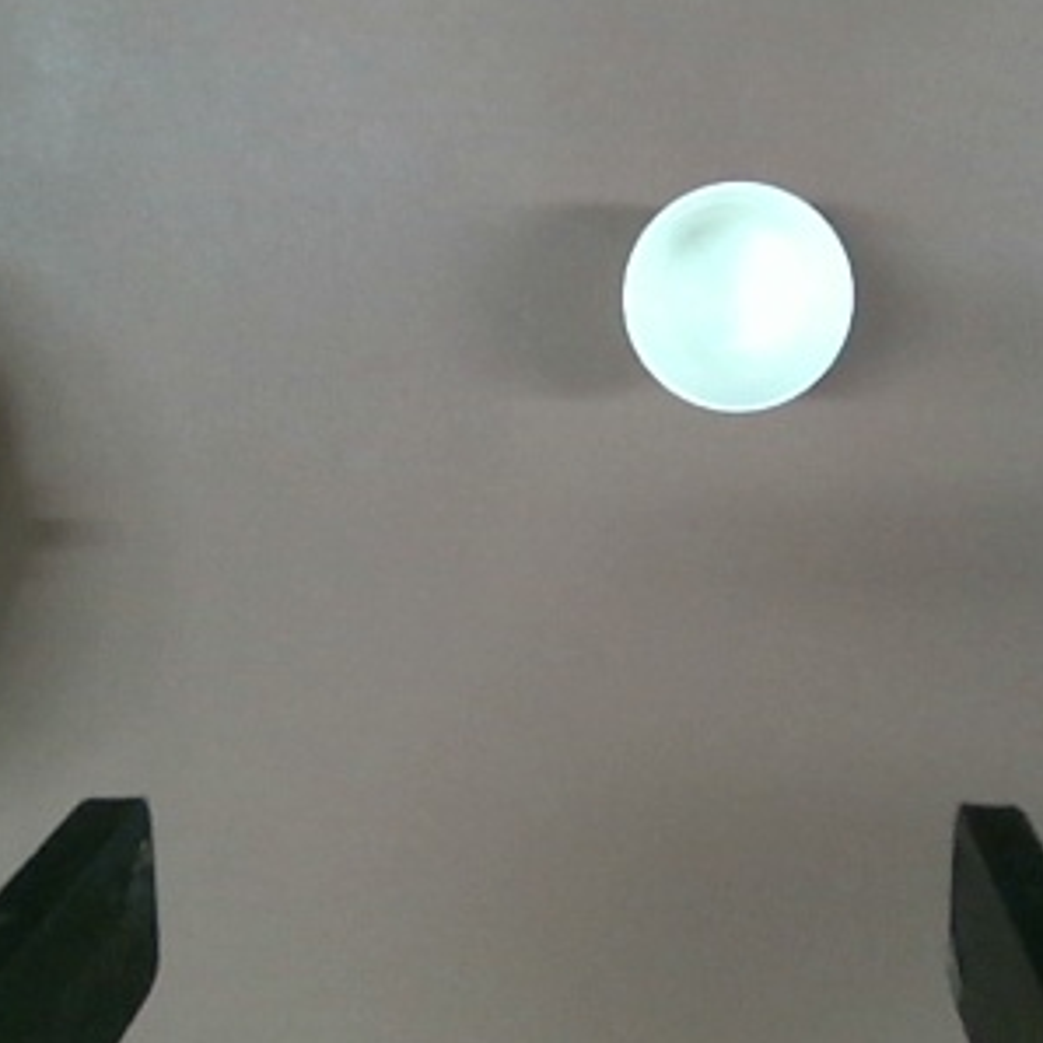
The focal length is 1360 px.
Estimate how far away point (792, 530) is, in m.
0.550
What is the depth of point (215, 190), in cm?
53.0
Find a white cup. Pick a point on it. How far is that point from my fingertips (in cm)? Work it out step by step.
Where the fingertips would meet: pixel (552, 878), depth ≈ 16.4 cm
White cup: pixel (740, 278), depth ≈ 47.3 cm
Forward = object depth - fingertip depth = 47.3 - 16.4 = 30.9 cm
Right of the fingertips ≈ 4.6 cm
Down from the fingertips ≈ -9.2 cm
Distance = sqrt(forward^2 + right^2 + down^2) = sqrt(30.9^2 + 4.6^2 + (-9.2)^2) = 32.6 cm
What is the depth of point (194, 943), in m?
0.561
